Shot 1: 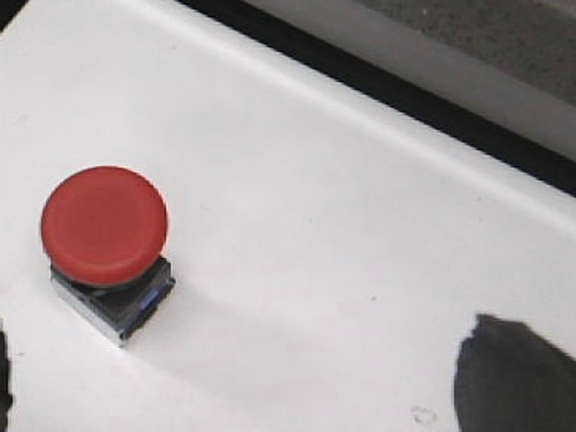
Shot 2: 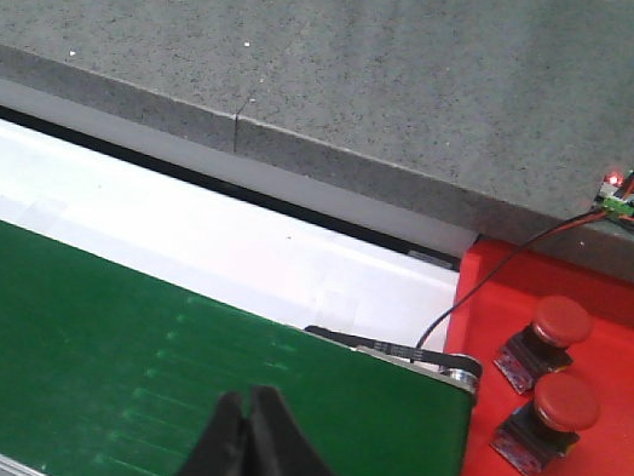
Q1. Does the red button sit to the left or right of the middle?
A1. Right.

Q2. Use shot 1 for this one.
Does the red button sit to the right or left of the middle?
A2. Left.

